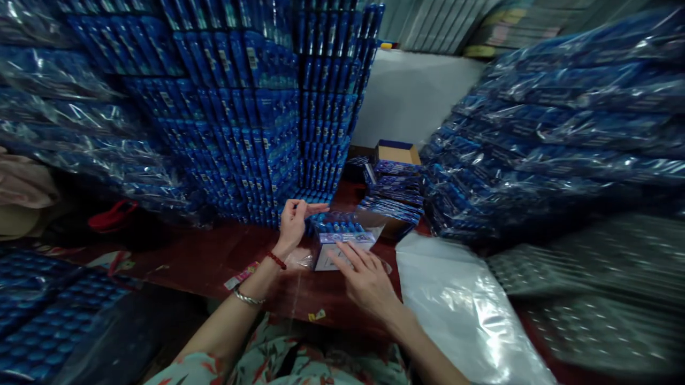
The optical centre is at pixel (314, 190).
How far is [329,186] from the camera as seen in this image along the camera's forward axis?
0.58 metres

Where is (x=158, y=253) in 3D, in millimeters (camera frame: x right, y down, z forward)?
(-434, 232, 470)

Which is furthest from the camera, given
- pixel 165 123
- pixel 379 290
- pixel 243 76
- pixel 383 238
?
pixel 383 238

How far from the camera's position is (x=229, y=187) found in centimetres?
43.0

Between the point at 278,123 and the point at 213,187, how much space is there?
276 millimetres

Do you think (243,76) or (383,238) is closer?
(243,76)

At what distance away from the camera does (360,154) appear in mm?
938

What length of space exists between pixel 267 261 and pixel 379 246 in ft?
1.34

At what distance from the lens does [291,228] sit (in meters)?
0.31

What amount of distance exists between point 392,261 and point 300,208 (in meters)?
0.39

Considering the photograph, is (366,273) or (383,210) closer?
(366,273)

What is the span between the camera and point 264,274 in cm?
28.6

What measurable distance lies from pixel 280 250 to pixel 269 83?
1.190 feet

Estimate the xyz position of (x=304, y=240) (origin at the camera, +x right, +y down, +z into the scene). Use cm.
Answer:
(-3.0, 21.0, 53.8)

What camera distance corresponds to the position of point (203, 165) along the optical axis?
1.238 ft

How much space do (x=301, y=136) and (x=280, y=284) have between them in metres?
0.52

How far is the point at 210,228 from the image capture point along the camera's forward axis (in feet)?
1.76

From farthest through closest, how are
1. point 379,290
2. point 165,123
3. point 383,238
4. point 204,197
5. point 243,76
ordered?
point 383,238, point 204,197, point 165,123, point 379,290, point 243,76

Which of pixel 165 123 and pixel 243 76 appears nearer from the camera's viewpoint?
pixel 243 76

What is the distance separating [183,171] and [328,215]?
15.33 inches

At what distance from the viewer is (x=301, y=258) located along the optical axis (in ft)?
1.67

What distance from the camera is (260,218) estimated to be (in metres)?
0.53

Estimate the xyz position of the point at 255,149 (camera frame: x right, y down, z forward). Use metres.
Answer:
(-0.112, -0.106, 0.323)
